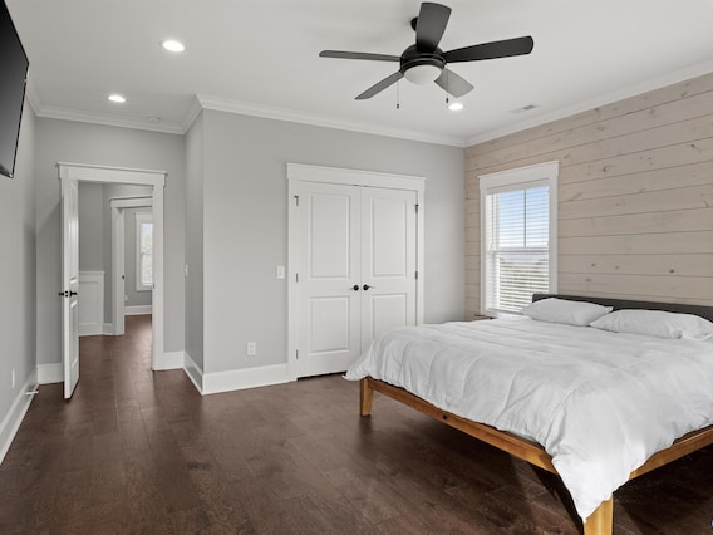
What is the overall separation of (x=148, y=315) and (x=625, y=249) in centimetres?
917

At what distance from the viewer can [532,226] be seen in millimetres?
4993

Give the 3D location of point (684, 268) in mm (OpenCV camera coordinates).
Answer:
(2514, 5, 3661)

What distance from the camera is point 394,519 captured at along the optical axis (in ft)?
7.43

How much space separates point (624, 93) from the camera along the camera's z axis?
404cm

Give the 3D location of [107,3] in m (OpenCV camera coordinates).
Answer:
(-1.41, -1.50, 2.74)

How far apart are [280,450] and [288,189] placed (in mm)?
2555

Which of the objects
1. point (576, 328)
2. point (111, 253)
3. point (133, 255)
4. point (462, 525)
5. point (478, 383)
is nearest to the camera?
point (462, 525)

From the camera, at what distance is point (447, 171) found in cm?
575

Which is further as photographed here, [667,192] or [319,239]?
[319,239]

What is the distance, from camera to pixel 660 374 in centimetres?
239

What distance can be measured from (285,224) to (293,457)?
2.40 meters

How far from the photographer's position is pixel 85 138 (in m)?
4.83

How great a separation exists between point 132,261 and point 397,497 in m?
9.58

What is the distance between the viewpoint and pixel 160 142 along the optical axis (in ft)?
17.0

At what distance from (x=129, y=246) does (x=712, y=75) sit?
10293 mm

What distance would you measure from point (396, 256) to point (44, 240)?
357 centimetres

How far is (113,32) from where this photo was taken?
3.09 metres

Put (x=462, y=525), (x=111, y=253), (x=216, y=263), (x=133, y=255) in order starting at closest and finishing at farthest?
(x=462, y=525) < (x=216, y=263) < (x=111, y=253) < (x=133, y=255)

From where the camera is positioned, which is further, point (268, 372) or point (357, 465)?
point (268, 372)

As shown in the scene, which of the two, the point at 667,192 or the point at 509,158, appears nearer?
the point at 667,192

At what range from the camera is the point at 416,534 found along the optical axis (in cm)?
214

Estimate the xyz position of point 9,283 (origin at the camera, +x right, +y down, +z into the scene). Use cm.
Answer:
(-247, 11, 346)
